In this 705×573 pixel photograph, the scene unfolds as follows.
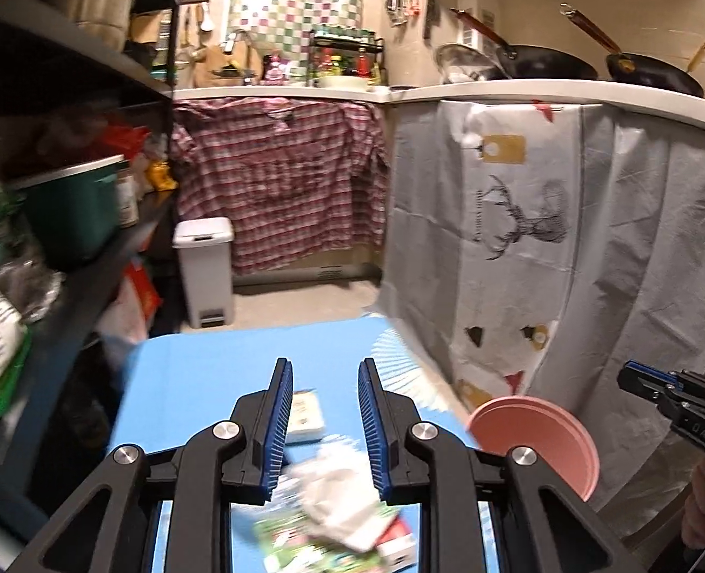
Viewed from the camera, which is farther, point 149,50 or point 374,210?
point 374,210

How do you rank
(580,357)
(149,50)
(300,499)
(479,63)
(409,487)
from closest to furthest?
1. (409,487)
2. (300,499)
3. (580,357)
4. (149,50)
5. (479,63)

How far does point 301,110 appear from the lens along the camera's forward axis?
3.590 feet

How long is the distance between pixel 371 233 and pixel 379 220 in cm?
7.2

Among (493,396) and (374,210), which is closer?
(493,396)

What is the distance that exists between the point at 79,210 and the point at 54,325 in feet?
0.701

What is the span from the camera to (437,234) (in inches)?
37.19

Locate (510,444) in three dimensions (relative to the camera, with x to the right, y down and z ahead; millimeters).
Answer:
(310, 303, 541)

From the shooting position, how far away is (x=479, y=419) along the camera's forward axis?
50.0 cm

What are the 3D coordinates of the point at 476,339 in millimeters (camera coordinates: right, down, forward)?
(315, 134, 799)

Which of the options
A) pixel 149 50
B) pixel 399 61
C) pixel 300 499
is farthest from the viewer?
pixel 399 61

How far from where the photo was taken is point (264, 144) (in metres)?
1.101

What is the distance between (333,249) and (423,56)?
3.235ft

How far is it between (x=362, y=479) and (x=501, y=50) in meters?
1.088

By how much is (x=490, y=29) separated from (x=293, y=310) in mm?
1192

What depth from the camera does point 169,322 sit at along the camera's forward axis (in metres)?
0.945

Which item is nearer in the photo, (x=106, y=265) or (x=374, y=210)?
(x=106, y=265)

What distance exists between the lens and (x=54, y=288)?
0.325 m

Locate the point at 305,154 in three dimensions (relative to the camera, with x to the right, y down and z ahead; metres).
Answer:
(-0.172, -0.494, 1.170)

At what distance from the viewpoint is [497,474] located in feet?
0.213

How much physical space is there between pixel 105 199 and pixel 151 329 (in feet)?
1.744

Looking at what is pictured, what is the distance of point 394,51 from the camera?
1.413 meters

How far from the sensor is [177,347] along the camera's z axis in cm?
51.5
